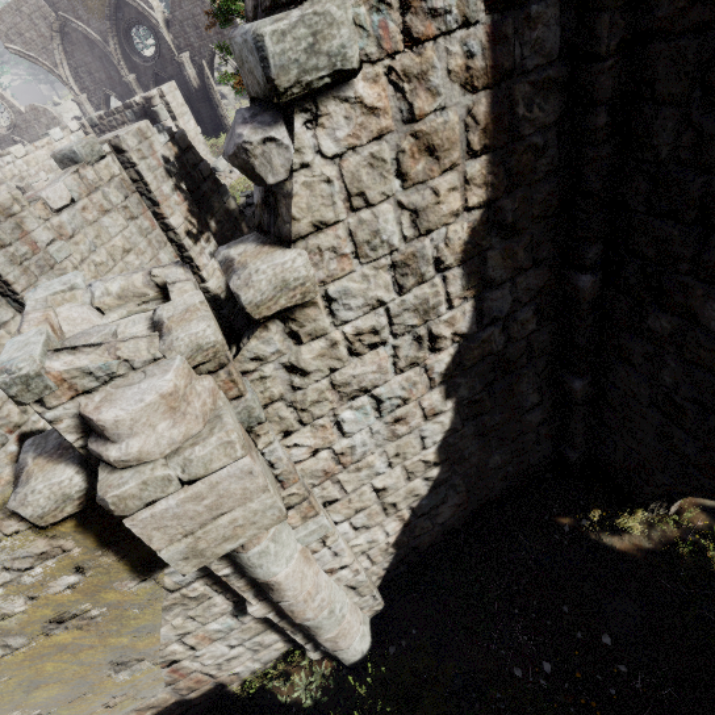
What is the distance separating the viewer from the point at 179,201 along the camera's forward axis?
34.4 ft

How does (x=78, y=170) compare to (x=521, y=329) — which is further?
(x=78, y=170)

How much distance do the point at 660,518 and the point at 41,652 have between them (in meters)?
8.05

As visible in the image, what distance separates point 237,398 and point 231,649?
15.4 feet

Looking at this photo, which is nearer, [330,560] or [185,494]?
[185,494]

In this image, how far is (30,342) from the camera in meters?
2.75

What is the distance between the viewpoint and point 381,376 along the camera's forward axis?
450 cm

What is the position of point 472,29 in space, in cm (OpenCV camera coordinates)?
(85, -242, 302)

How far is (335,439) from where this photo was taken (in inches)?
185

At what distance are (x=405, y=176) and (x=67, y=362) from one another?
287cm

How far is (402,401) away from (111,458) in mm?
3004

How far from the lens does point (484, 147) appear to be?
11.8 feet

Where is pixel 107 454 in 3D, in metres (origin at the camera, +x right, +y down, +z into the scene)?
(-1.71, 0.65, 2.82)

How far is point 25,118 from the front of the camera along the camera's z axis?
25.0m

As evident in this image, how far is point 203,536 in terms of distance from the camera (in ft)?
11.1

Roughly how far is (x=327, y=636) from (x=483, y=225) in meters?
5.49

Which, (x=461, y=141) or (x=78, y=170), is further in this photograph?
(x=78, y=170)

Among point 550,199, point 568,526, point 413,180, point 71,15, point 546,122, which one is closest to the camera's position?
point 413,180

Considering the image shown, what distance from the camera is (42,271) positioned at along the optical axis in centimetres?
691

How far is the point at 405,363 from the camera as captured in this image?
4.55m

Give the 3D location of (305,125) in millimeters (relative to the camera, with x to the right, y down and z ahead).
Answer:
(-366, -1638, 2858)

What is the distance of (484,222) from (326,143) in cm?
178

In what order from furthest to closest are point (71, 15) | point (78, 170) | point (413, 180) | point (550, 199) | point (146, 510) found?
1. point (71, 15)
2. point (78, 170)
3. point (550, 199)
4. point (413, 180)
5. point (146, 510)
